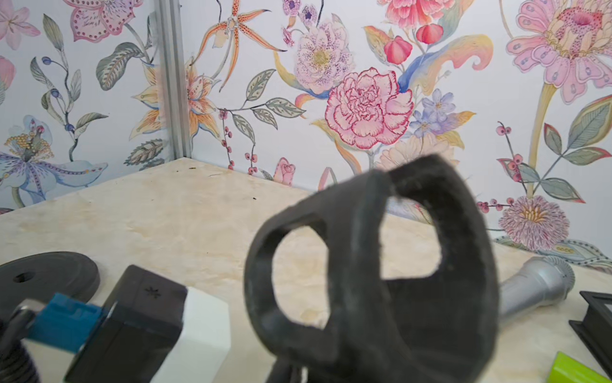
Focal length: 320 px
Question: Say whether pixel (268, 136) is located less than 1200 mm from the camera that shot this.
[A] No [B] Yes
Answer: [B]

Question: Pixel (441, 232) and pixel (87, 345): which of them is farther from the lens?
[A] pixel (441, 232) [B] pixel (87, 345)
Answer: [B]

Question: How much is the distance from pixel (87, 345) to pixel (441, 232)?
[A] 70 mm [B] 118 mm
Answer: [B]

